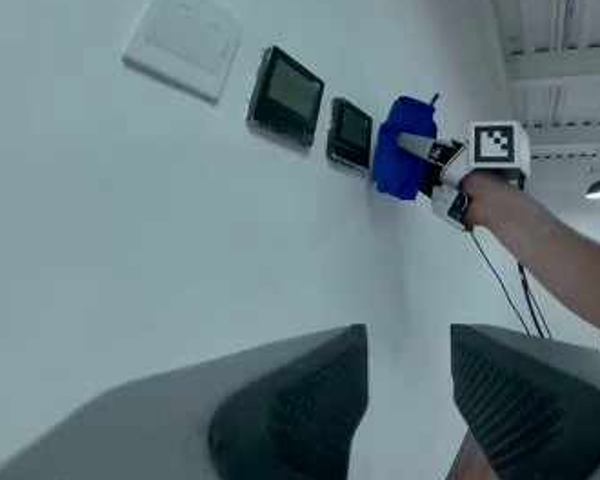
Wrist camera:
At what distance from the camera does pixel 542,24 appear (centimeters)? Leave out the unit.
109.5
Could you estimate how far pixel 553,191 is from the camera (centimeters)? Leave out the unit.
286.2
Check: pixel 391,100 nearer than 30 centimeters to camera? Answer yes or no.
no
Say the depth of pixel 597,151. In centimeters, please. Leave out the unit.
213.2
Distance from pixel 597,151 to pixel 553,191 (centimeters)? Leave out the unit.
91.5
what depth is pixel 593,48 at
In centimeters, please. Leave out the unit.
100.5
